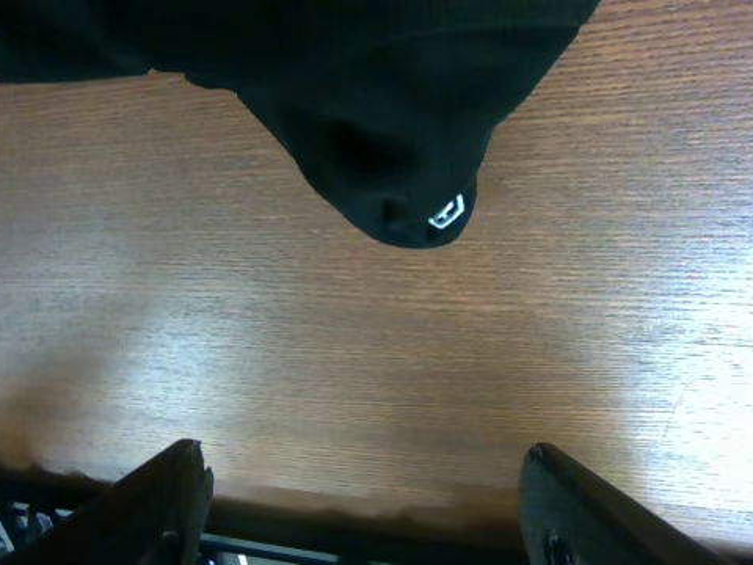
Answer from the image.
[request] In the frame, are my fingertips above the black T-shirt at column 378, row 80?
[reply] No.
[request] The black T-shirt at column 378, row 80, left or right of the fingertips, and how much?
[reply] Right 0.2in.
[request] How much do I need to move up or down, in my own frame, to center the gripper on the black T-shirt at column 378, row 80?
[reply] Up 2.4in.
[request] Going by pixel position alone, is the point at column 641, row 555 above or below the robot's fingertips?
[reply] Below.
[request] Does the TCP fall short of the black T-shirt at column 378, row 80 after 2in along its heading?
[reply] Yes.
